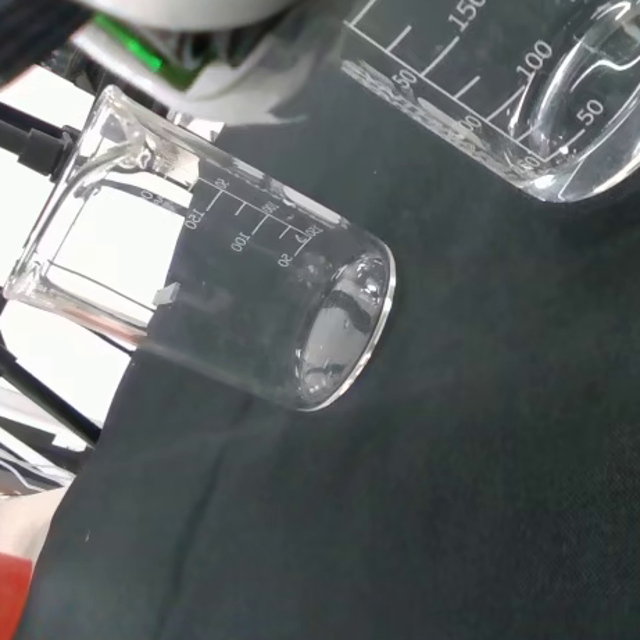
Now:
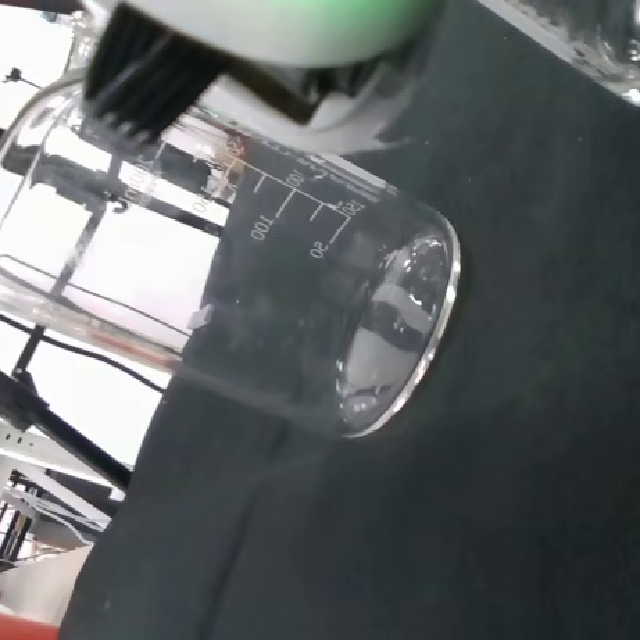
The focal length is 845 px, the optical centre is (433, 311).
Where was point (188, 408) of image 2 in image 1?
[157, 371]
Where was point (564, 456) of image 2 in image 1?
[458, 434]
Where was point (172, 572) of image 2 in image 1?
[146, 513]
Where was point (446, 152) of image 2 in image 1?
[392, 176]
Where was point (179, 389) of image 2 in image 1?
[148, 352]
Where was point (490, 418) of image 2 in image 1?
[411, 403]
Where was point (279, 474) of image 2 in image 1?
[244, 435]
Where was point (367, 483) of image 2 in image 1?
[316, 446]
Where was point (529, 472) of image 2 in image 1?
[434, 444]
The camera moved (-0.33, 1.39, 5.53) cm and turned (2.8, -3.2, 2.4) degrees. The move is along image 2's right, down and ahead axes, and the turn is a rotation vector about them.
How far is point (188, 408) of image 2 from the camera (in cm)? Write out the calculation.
Same point in image 1: (157, 371)
Lens distortion: small
Without the rotation = (157, 371) rotated by (-2.8, 3.2, -2.4) degrees = (211, 422)
Disparity in x = 211 - 188 = 23 px
Pixels from centre = 211 - 433 = -222 px
Depth = (focal length × move right - pixels from centre × move ahead) / disparity = (845 × (-0.33) - (-222) × 5.53) / 23 = (-278.85 - (-1227.66)) / 23 = 948.81 / 23 = 41.3 cm
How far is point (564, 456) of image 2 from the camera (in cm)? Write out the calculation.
Same point in image 1: (458, 434)
Lens distortion: small
Without the rotation = (458, 434) rotated by (-2.8, 3.2, -2.4) degrees = (512, 475)
Disparity in x = 512 - 564 = -52 px
Pixels from centre = 512 - 433 = 79 px
Depth = (focal length × move right - pixels from centre × move ahead) / disparity = (845 × (-0.33) - 79 × 5.53) / (-52) = (-278.85 - 436.87) / (-52) = -715.72 / (-52) = 13.8 cm
